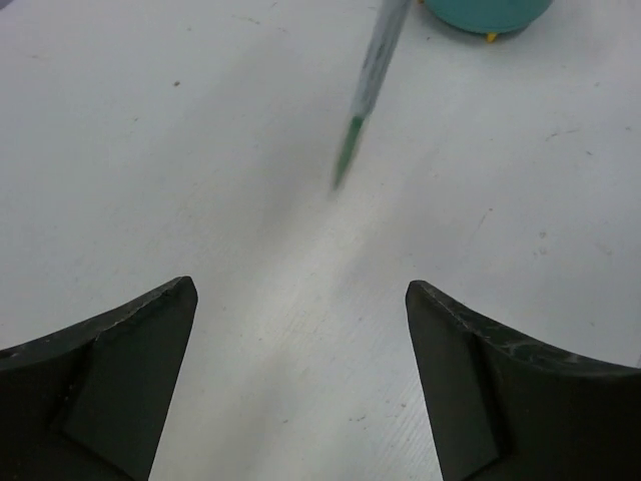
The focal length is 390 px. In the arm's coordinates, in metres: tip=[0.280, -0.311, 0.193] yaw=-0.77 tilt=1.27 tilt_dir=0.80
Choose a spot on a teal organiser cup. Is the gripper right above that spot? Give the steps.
Teal organiser cup: pixel (491, 17)
Going straight down, the gripper lands at: (309, 348)
Offset right in the picture: about 0.175 m
Offset up in the picture: about 0.302 m
Picture right, in the arm's axes = (cos(yaw), sin(yaw)) = (cos(-0.77), sin(-0.77)) = (0.718, -0.696)
Picture up, in the arm's axes = (-sin(yaw), cos(yaw)) = (0.696, 0.718)
Move = offset right * picture right + offset up * picture up = 0.175 * (0.718, -0.696) + 0.302 * (0.696, 0.718) = (0.336, 0.095) m
Target = tip + move = (0.280, -0.311) + (0.336, 0.095) = (0.616, -0.216) m
Length of the move = sqrt(0.336^2 + 0.095^2) = 0.349 m
Lined up (within 0.02 m)? 0.349 >= 0.02, so no
